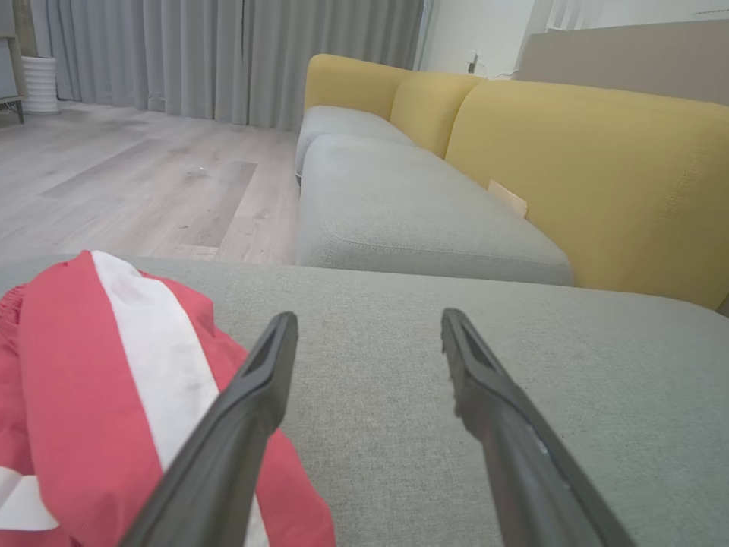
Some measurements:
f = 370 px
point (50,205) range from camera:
1.34 m
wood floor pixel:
(72,181)
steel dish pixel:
no steel dish visible
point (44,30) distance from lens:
2.90 m
